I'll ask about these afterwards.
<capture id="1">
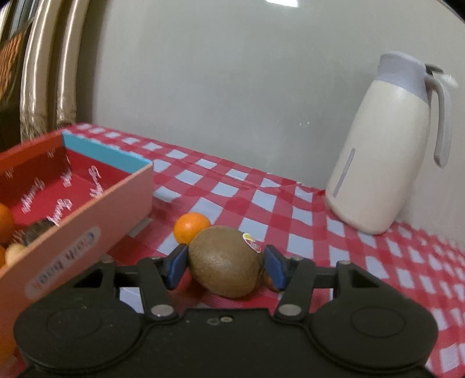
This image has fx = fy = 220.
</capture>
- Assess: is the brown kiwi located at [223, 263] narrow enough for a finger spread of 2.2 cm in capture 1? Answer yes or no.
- no
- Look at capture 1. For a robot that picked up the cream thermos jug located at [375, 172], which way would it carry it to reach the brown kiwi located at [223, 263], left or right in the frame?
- left
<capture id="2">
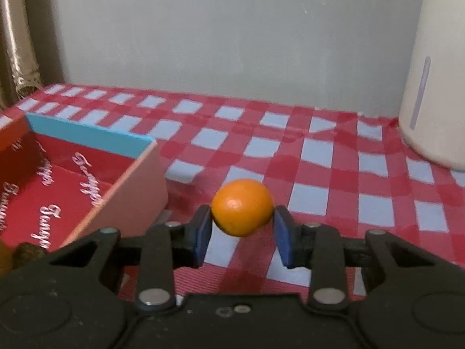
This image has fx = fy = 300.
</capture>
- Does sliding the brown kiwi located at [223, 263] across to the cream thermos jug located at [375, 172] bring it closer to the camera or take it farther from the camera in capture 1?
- farther
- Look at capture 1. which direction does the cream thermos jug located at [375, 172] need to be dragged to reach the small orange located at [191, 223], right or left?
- left
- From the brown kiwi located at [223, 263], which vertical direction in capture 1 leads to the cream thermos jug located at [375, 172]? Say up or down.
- up
